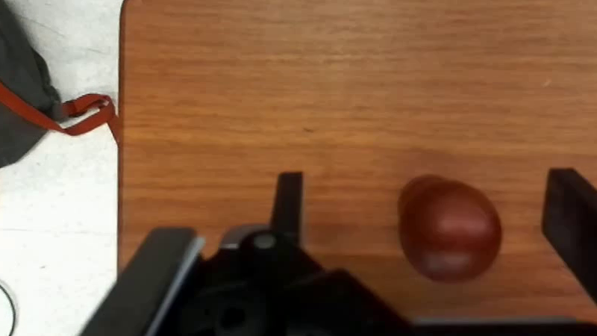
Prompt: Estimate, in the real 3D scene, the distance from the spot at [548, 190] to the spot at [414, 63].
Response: 2.7 inches

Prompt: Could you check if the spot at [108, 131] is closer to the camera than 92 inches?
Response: Yes

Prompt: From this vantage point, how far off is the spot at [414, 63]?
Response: 7.9 inches

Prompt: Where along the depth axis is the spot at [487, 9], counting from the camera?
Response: 7.6 inches

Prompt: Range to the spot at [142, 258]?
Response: 4.4 inches

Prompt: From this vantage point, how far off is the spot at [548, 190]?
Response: 6.4 inches

